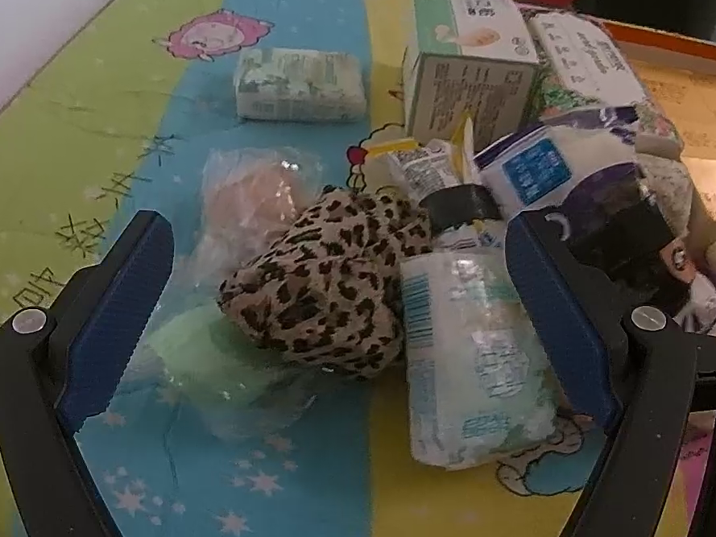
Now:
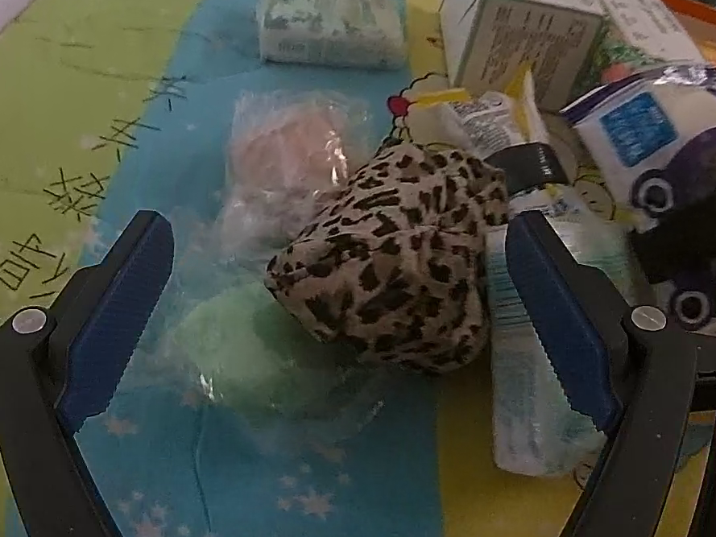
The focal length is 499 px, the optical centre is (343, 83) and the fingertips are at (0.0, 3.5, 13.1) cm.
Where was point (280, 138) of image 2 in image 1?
[240, 188]
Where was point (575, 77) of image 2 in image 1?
[519, 121]
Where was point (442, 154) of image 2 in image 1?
[373, 198]
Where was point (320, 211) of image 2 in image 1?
[267, 246]
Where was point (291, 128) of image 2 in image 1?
[249, 180]
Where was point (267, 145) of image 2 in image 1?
[230, 194]
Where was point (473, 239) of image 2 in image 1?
[388, 267]
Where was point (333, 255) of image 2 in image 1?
[262, 277]
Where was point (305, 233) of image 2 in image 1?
[251, 263]
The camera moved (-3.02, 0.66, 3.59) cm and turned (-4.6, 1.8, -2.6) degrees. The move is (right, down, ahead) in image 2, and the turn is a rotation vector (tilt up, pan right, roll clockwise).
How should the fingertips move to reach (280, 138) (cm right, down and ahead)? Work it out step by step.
Match in image 1: (240, 188)
Lens distortion: small
With the camera's turn undone = (240, 188) rotated by (4.6, -1.8, 2.6) degrees = (221, 142)
Shift in x = 221 - 280 = -59 px
Pixels from centre = 221 - 343 = -122 px
Depth = (focal length * move right - pixels from centre * move ahead) / shift = (499 * (-3.02) - (-122) * 3.59) / (-59) = (-1506.98 - (-437.98)) / (-59) = -1069 / (-59) = 18.1 cm
Right of the camera = (x - centre x) * depth / focal length = (280 - 343) * 18.1 / 499 = -2.3 cm
Down from the camera = (y - centre y) * depth / focal length = (138 - 83) * 18.1 / 499 = 2.0 cm
Offset = (right, down, depth) - fingertips = (-2.3, 2.0, 18.1) - (0.0, 3.5, 13.1) = (-2.3, -1.5, 5.0) cm
Would closing now pinch that exact spot? no
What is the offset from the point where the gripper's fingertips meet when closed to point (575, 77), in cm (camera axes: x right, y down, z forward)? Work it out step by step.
Match in image 1: (519, 121)
Lens distortion: too large to triangulate
Depth ≈ 23.8 cm
Right of the camera ≈ 12.0 cm
Down from the camera ≈ -0.3 cm
Offset = (right, down, depth) - fingertips = (12.0, -0.3, 23.8) - (0.0, 3.5, 13.1) = (12.0, -3.8, 10.7) cm
Would closing now pinch that exact spot? no
